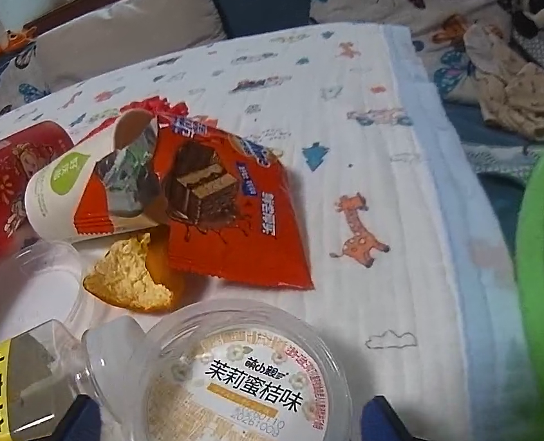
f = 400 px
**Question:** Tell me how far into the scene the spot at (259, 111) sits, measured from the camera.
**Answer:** 32.3 centimetres

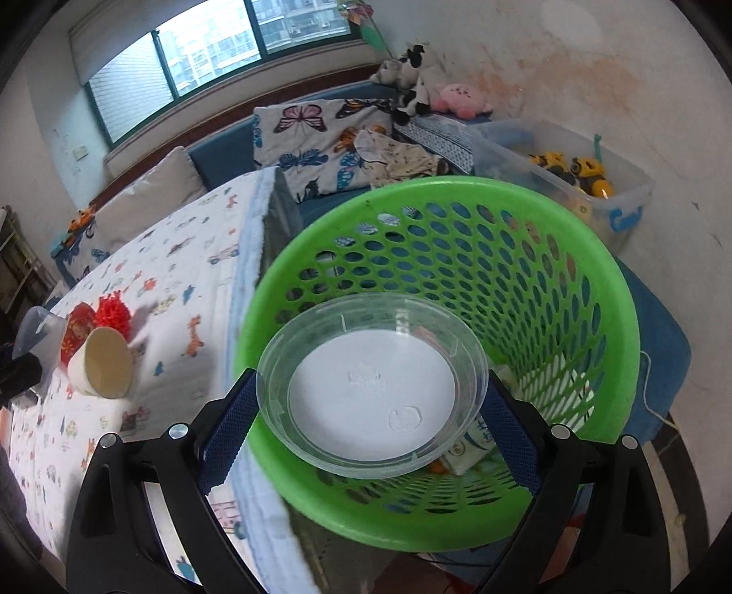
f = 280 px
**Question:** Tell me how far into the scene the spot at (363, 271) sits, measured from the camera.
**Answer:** 28.8 centimetres

